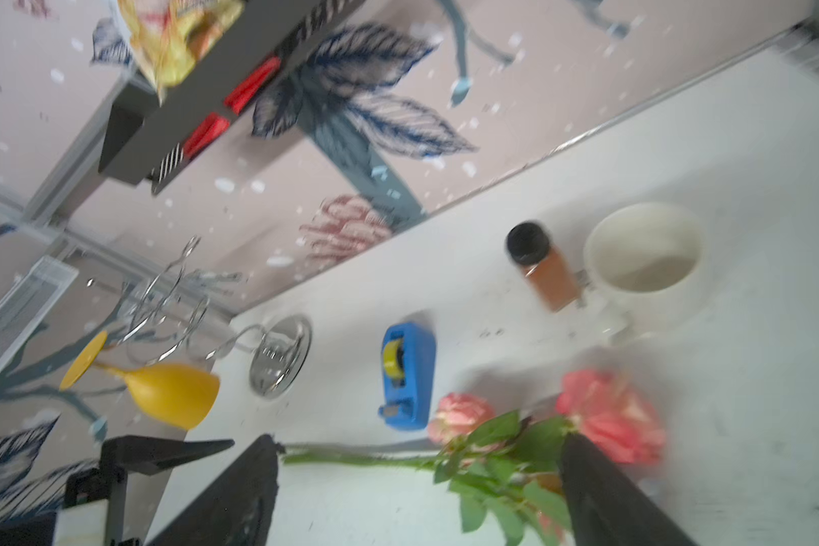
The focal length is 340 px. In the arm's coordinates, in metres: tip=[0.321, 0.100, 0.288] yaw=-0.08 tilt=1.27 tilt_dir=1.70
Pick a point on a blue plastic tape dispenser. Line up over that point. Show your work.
Blue plastic tape dispenser: at (408, 340)
Spot straight below the gripper: (616, 545)
Error right in the image ≈ -0.170 m
Error up in the image ≈ 0.194 m
Image right, in the arm's axes = (cos(yaw), sin(yaw)) = (cos(-0.08), sin(-0.08)) = (0.997, -0.080)
Image up, in the arm's axes = (-sin(yaw), cos(yaw)) = (0.080, 0.997)
Move = error right * image right + error up * image up = -0.170 * (0.997, -0.080) + 0.194 * (0.080, 0.997) = (-0.154, 0.207) m
Goal = tip + move = (0.321, 0.100) + (-0.154, 0.207) = (0.167, 0.307) m
Length of the move = sqrt((-0.154)^2 + 0.207^2) = 0.258 m
Already lined up (within 0.02 m)? 0.258 >= 0.02, so no
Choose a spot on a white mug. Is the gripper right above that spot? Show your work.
White mug: at (644, 250)
Spot straight below the gripper: (616, 545)
Error right in the image ≈ 0.103 m
Error up in the image ≈ 0.192 m
Image right, in the arm's axes = (cos(yaw), sin(yaw)) = (cos(-0.08), sin(-0.08)) = (0.997, -0.080)
Image up, in the arm's axes = (-sin(yaw), cos(yaw)) = (0.080, 0.997)
Move = error right * image right + error up * image up = 0.103 * (0.997, -0.080) + 0.192 * (0.080, 0.997) = (0.118, 0.183) m
Goal = tip + move = (0.321, 0.100) + (0.118, 0.183) = (0.439, 0.283) m
Length of the move = sqrt(0.118^2 + 0.183^2) = 0.218 m
Lined up (within 0.02 m)? 0.218 >= 0.02, so no
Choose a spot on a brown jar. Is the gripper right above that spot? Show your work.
Brown jar: at (540, 260)
Spot straight below the gripper: (616, 545)
Error right in the image ≈ 0.018 m (measured parallel to the ground, though from here the point appears left of the landing spot)
Error up in the image ≈ 0.194 m
Image right, in the arm's axes = (cos(yaw), sin(yaw)) = (cos(-0.08), sin(-0.08)) = (0.997, -0.080)
Image up, in the arm's axes = (-sin(yaw), cos(yaw)) = (0.080, 0.997)
Move = error right * image right + error up * image up = 0.018 * (0.997, -0.080) + 0.194 * (0.080, 0.997) = (0.033, 0.192) m
Goal = tip + move = (0.321, 0.100) + (0.033, 0.192) = (0.354, 0.292) m
Length of the move = sqrt(0.033^2 + 0.192^2) = 0.195 m
Lined up (within 0.02 m)? 0.195 >= 0.02, so no
